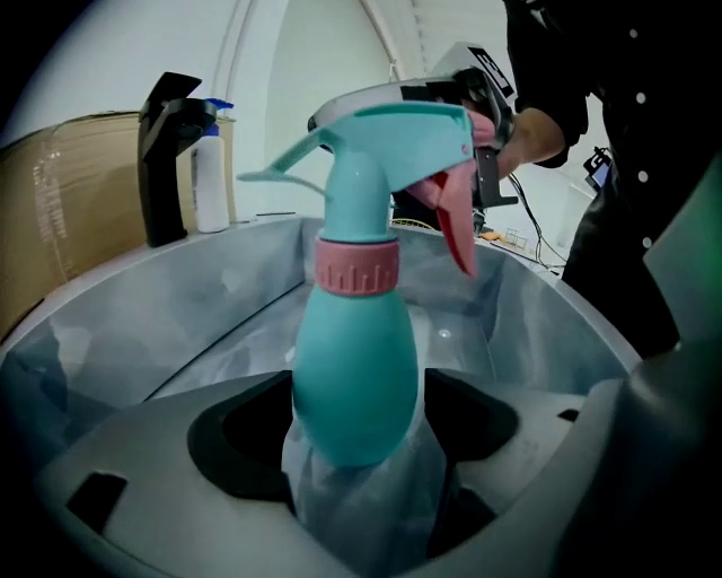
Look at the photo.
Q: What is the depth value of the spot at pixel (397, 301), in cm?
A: 6.1 centimeters
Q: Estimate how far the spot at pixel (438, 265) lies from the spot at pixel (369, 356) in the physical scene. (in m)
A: 0.239 meters
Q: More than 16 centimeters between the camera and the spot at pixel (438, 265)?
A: yes
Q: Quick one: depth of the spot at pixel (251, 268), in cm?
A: 21.4 centimeters
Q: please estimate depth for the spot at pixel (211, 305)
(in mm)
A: 168 millimeters
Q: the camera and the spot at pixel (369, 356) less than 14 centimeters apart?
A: yes
